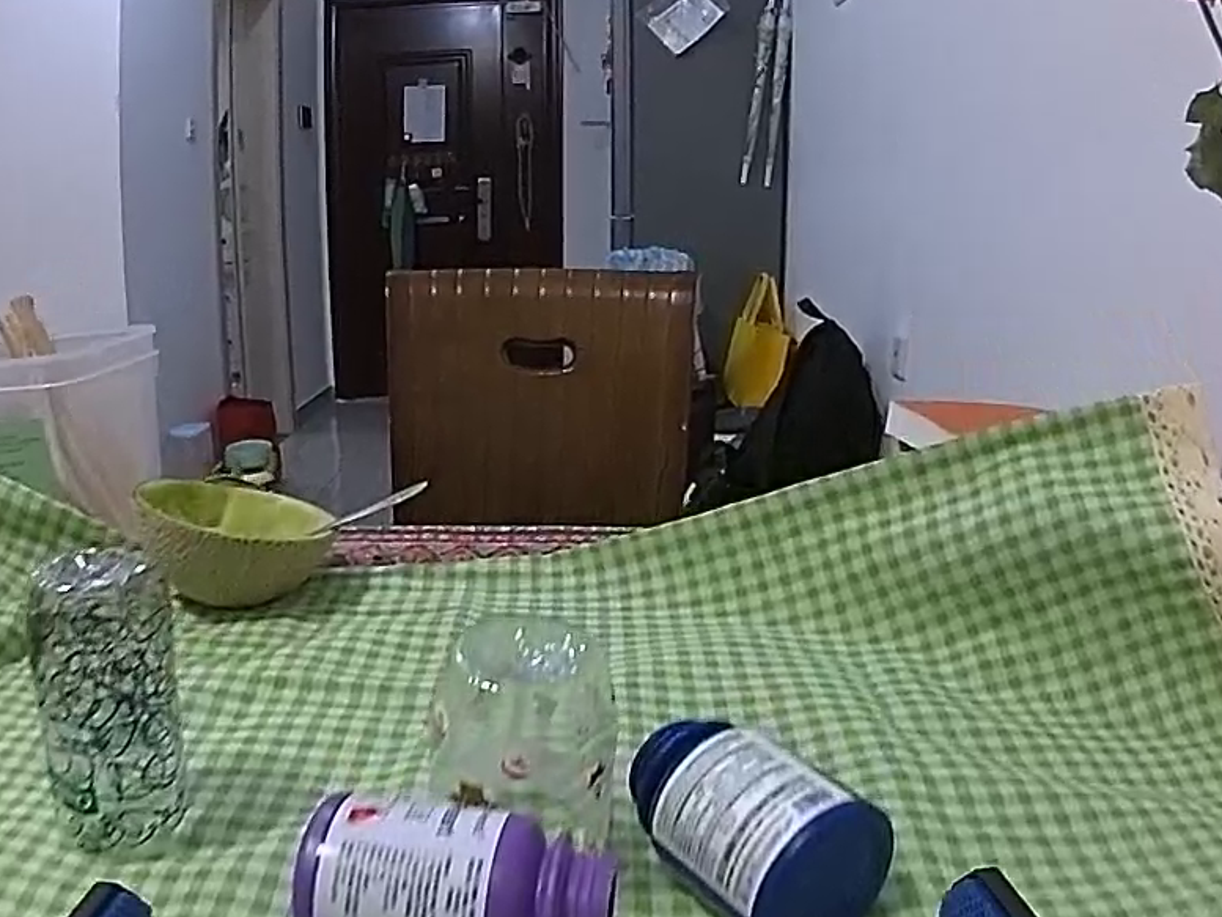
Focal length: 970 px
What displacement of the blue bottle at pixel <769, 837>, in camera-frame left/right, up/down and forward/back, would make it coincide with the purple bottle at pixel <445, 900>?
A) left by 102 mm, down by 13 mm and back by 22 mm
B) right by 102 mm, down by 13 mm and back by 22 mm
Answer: A) left by 102 mm, down by 13 mm and back by 22 mm
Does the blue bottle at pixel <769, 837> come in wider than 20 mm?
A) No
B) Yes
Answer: B) Yes
